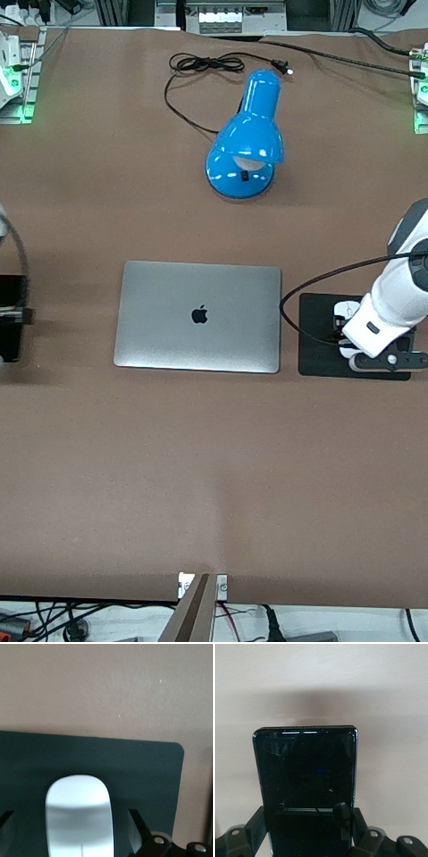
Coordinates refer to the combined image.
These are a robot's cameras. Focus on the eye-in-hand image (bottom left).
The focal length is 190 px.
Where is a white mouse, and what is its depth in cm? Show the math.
Location: (79, 818)
Opposite edges: (45, 816), (112, 816)
Size in pixels = 112 − 45 = 67 px
True size ≈ 6.0 cm
Distance = focal length × true size / size in pixels = 190 × 6.0 / 67 = 17.0 cm
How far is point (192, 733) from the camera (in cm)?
18.3
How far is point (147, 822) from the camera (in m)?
0.19
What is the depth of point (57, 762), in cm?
17.8
